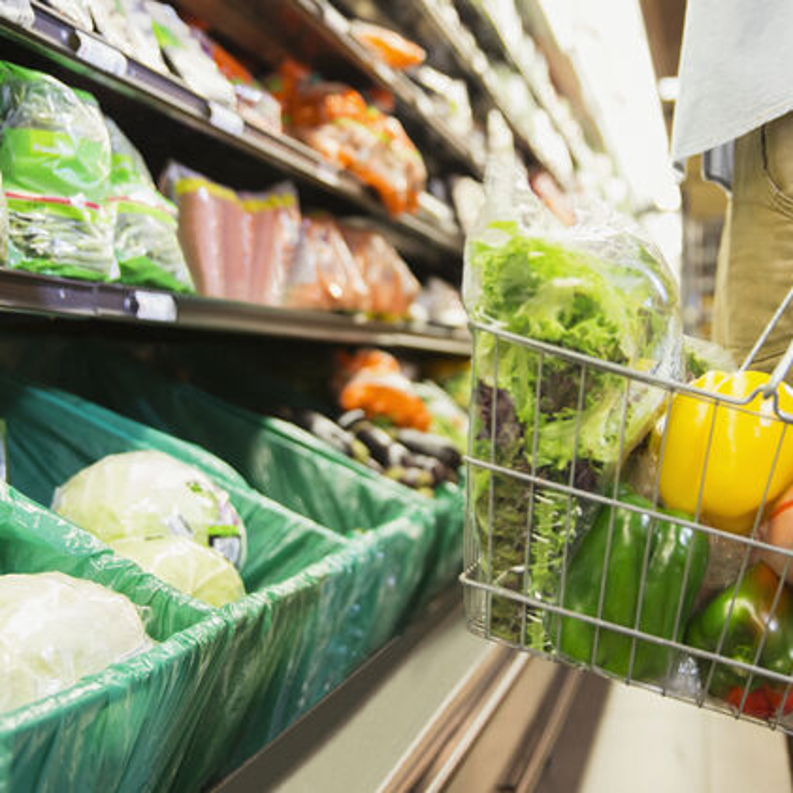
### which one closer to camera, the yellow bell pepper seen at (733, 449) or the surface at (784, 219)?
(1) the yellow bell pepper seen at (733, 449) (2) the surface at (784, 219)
1

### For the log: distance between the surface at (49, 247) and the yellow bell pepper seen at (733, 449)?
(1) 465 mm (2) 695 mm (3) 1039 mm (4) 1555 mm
2

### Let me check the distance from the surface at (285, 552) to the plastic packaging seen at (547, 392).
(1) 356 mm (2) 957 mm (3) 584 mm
3

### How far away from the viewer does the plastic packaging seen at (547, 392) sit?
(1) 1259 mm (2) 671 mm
2

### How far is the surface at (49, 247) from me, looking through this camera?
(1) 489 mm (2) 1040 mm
2

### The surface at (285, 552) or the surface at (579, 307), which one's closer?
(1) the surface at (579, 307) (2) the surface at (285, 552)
1

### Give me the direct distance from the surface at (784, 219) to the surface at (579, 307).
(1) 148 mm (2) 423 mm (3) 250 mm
2

